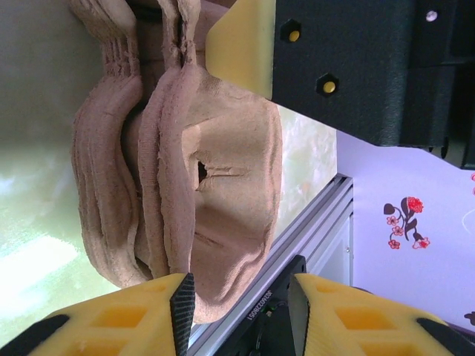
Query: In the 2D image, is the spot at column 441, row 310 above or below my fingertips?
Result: Below.
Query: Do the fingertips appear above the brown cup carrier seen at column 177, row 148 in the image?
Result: No.
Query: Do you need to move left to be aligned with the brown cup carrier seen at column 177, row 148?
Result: Yes.
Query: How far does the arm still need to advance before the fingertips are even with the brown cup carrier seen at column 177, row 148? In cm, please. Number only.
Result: 1.6
